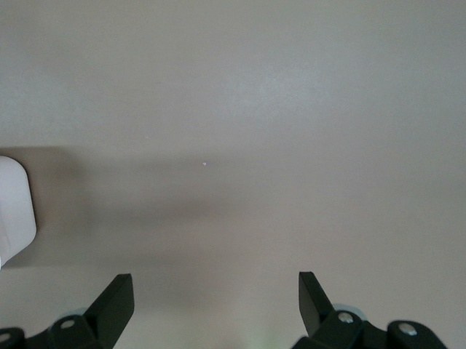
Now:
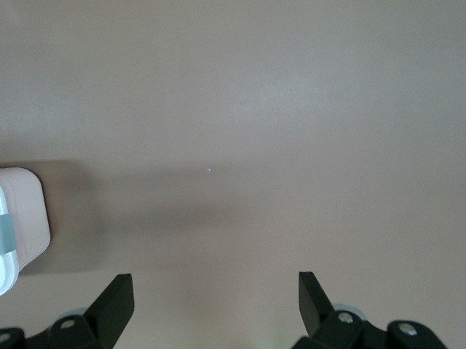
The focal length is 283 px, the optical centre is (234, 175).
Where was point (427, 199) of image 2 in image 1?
[424, 199]
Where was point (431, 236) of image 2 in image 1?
[425, 236]
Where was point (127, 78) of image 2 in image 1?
[120, 64]
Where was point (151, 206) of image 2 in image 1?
[142, 199]
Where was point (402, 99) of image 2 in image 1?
[403, 97]
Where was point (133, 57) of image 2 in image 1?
[127, 42]
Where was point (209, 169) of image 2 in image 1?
[204, 163]
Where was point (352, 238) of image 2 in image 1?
[348, 236]
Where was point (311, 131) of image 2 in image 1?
[310, 126]
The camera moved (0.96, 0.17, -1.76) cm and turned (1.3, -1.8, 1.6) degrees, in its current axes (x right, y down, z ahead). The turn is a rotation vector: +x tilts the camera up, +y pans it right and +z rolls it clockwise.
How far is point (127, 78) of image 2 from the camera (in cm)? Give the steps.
Same point in image 1: (120, 64)
Lens distortion: small
Corrected for the turn = (120, 64) rotated by (-1.3, 1.8, -1.6) degrees = (128, 76)
Parallax in y = 76 − 78 = -2 px, too small to triangulate
Depth by eye ≈ 56.1 cm
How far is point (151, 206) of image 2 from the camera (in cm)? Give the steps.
Same point in image 1: (142, 199)
Lens distortion: small
Corrected for the turn = (142, 199) rotated by (-1.3, 1.8, -1.6) degrees = (152, 208)
Parallax in y = 208 − 206 = 2 px, too small to triangulate
Depth by eye ≈ 60.6 cm
